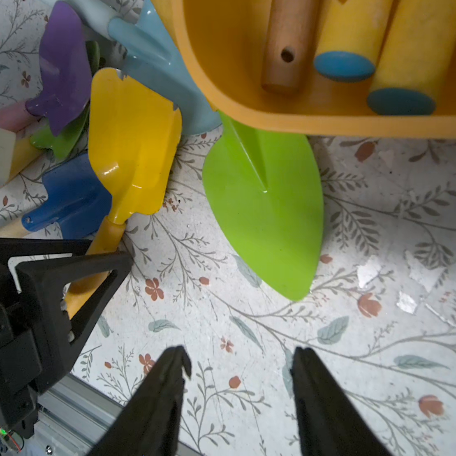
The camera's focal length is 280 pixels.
Measured in the wrist cam image, the green trowel at 265,211's vertical distance from the end effector's aim line is 0.008 m up.
For the fingers to line up with the green trowel at 265,211, the hand should shift 0.014 m to the right.
The approach-axis offset between the TCP and the green trowel at 265,211 is 0.089 m.
